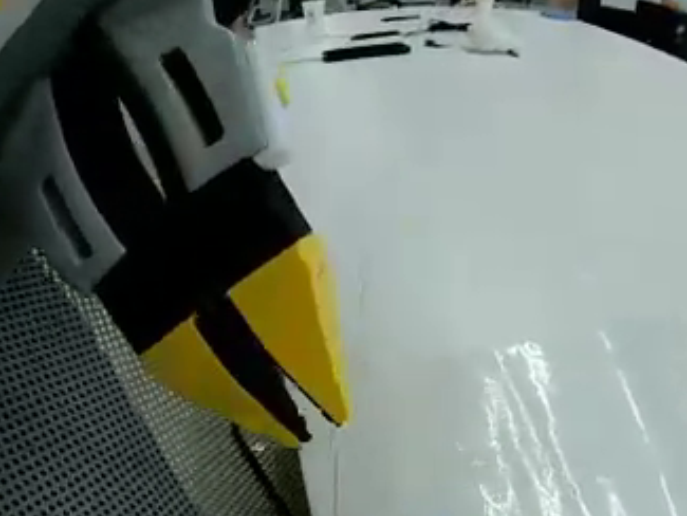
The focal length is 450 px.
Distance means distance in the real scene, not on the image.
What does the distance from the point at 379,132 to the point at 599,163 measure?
24.3 cm

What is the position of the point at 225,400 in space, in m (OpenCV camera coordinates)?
(-0.034, 0.039, 0.118)

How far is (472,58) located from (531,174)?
49.1 centimetres

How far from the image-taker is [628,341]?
0.751 ft

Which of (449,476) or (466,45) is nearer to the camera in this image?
(449,476)

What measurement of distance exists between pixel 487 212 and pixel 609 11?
280.6 centimetres

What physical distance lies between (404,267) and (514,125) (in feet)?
0.971

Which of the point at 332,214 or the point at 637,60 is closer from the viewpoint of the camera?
the point at 332,214

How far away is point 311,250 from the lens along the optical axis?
0.362 ft

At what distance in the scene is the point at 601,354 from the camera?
0.225 metres

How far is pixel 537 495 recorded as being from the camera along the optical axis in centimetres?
16.8

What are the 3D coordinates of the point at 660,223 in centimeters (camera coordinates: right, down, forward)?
(27.6, -4.0, 32.1)

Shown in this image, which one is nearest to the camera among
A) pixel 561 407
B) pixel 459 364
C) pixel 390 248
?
pixel 561 407

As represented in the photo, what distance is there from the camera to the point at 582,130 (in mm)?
480

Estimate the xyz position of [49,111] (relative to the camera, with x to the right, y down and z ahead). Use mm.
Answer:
(-76, -40, 92)

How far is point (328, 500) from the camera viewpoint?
7.11 inches

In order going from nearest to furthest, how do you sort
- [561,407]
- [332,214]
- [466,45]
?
[561,407] < [332,214] < [466,45]

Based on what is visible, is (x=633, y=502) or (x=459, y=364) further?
(x=459, y=364)

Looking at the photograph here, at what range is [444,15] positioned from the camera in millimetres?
1217

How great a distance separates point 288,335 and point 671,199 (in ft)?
1.373

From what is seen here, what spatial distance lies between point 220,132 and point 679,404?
25.7 cm

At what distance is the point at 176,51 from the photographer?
0.092 m

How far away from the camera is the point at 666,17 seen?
1.734m
